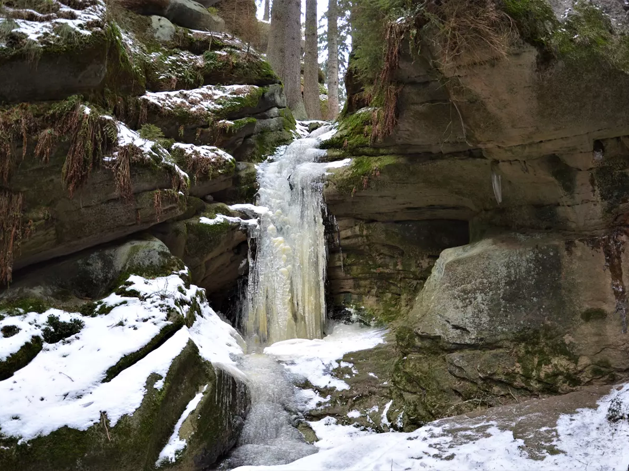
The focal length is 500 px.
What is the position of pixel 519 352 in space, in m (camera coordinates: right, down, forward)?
(2.63, 1.51, 6.56)

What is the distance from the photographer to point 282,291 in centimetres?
934

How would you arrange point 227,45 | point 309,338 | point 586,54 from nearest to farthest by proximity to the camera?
point 586,54
point 309,338
point 227,45

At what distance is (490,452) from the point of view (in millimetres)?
4762

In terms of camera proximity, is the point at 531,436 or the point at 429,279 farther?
the point at 429,279

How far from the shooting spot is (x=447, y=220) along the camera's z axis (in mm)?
9505

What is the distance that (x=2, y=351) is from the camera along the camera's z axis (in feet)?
17.1

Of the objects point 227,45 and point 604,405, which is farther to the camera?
point 227,45

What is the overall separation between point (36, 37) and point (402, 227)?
263 inches

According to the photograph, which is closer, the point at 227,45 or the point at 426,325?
the point at 426,325

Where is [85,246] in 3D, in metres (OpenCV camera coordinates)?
(-3.22, 0.15, 7.03)

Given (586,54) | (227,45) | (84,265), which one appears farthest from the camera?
(227,45)

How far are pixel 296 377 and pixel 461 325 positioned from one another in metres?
2.38

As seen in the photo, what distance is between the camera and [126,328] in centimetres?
594

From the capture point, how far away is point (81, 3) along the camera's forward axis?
7016mm

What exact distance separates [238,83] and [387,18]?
18.6 ft

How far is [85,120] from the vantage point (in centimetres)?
665

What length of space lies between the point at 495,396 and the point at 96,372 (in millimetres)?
4704

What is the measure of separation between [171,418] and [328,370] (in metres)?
2.51

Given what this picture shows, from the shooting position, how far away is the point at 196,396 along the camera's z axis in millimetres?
5720

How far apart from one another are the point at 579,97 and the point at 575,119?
283mm

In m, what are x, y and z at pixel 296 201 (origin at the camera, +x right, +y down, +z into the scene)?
(-0.36, -0.67, 9.96)

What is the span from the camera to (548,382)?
6.28 meters
